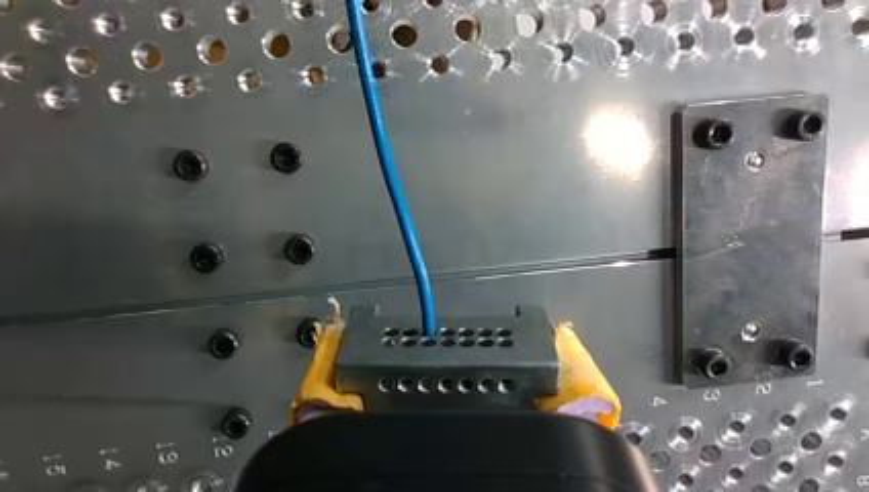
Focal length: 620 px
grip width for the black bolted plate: 51 millimetres
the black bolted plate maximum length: 99 millimetres
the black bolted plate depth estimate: 213 millimetres
